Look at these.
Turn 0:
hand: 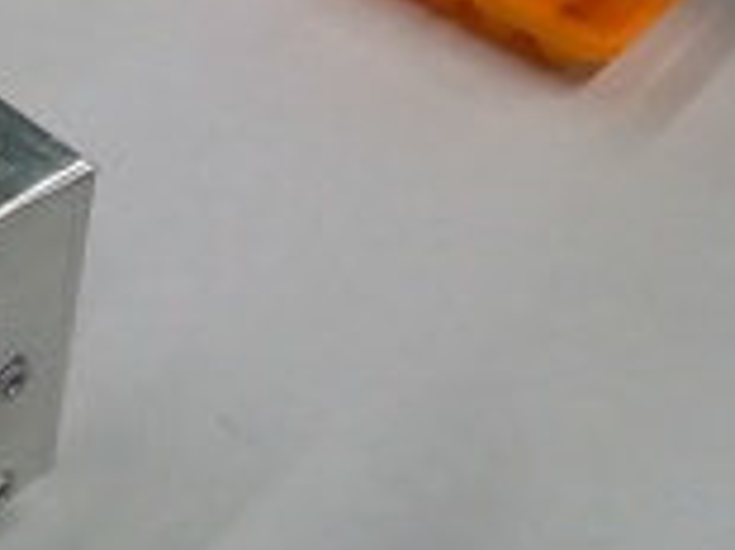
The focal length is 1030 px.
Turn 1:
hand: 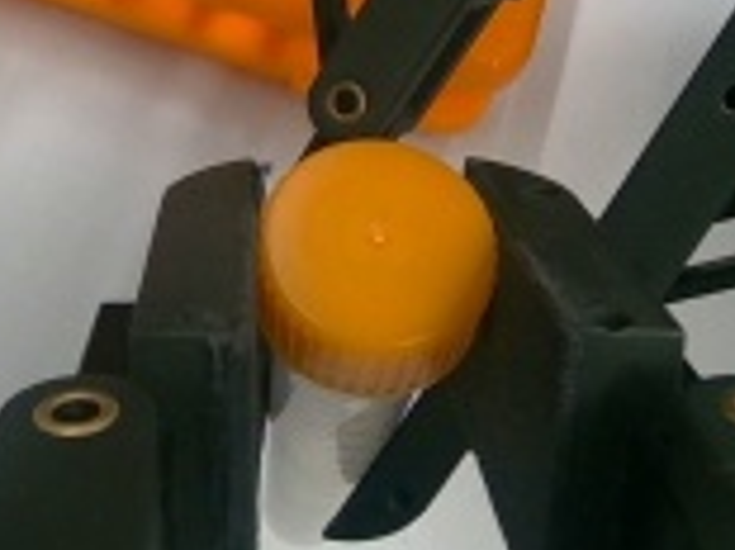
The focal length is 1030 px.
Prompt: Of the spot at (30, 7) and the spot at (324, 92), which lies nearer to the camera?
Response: The spot at (324, 92).

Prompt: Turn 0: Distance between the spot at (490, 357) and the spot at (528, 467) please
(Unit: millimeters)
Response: About 28 mm.

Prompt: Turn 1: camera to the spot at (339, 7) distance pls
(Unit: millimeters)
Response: About 129 mm.

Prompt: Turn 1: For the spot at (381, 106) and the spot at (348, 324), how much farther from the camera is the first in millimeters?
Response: About 47 mm.

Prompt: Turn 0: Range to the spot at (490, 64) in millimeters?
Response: About 330 mm.

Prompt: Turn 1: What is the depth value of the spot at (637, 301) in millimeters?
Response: About 82 mm.

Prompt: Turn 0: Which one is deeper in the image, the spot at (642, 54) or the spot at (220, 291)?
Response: The spot at (642, 54).

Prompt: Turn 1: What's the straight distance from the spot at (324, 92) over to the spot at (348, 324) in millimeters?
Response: About 55 mm.

